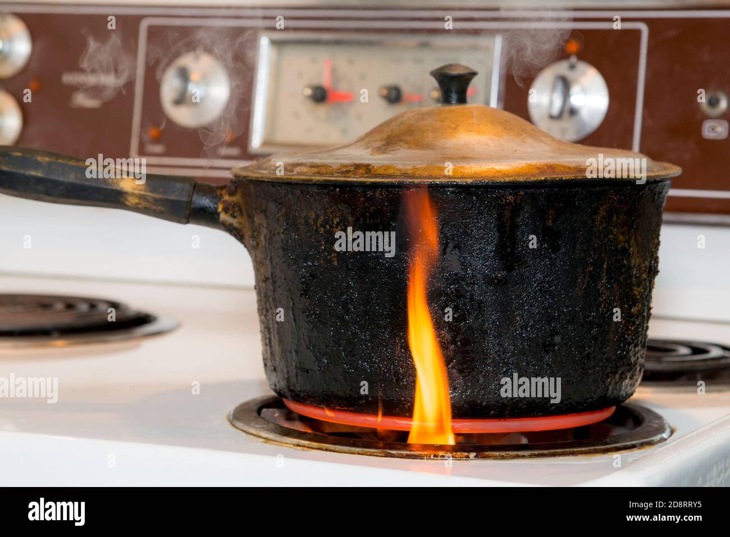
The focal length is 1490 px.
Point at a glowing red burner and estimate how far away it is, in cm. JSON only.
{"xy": [456, 422], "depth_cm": 65.7}
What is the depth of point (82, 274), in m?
1.14
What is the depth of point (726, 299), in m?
0.96
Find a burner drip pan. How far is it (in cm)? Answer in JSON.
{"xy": [469, 444], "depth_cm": 64.8}
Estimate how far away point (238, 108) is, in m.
1.00
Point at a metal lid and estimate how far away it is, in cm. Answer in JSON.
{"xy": [455, 151], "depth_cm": 64.3}
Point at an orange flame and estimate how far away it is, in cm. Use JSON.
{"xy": [425, 330], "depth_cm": 63.7}
